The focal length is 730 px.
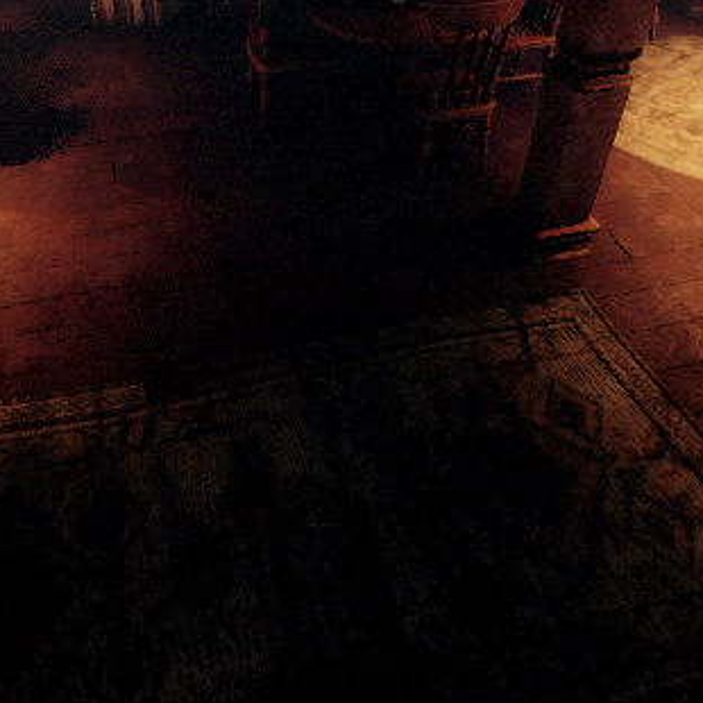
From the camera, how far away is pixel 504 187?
464cm

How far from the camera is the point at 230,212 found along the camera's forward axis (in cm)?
431

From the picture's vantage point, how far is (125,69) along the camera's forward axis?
217 inches

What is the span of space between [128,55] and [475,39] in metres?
3.25

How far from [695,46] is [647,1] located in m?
3.57

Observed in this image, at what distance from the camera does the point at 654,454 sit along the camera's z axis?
131 inches

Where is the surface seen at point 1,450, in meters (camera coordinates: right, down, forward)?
(-1.51, 0.41, 3.08)

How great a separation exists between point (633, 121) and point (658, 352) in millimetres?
2273

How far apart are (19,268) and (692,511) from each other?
3.41 meters

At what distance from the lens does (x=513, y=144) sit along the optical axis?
500cm

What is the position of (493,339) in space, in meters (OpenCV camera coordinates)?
(0.67, -0.10, 3.70)

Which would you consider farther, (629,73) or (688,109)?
(688,109)

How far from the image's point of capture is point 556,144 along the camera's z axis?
368cm

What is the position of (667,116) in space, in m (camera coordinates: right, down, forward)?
(2.26, -1.73, 5.31)

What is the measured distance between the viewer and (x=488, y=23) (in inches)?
151

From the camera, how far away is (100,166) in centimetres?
456

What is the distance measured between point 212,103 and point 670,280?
3304mm

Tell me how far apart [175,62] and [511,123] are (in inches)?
109

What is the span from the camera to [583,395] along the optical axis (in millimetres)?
3508
